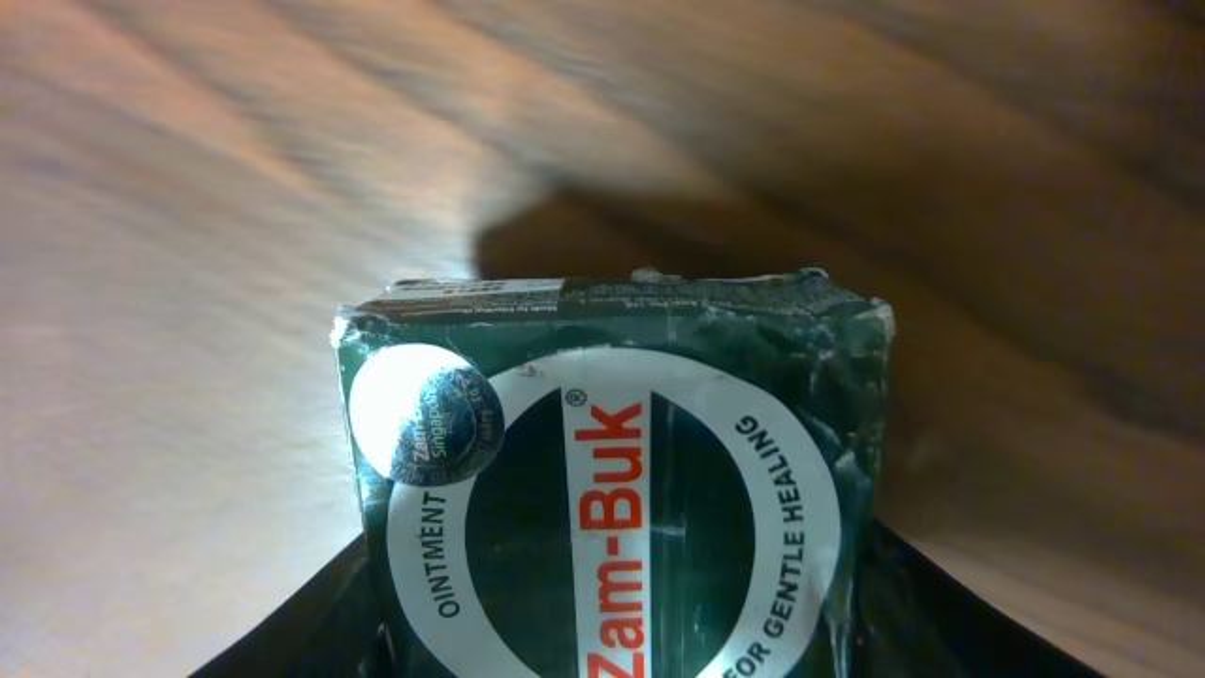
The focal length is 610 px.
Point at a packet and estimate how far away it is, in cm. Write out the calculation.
Location: (616, 432)
Opposite edges: (356, 473), (878, 473)
Size in the image = 878 - 356 = 522 px
Physical size ≈ 6.1 cm
Distance = focal length * physical size / size in the image = 610 * 6.1 / 522 = 7.1 cm
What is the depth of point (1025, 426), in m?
0.09
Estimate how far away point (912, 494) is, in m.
0.09
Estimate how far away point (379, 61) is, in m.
0.09
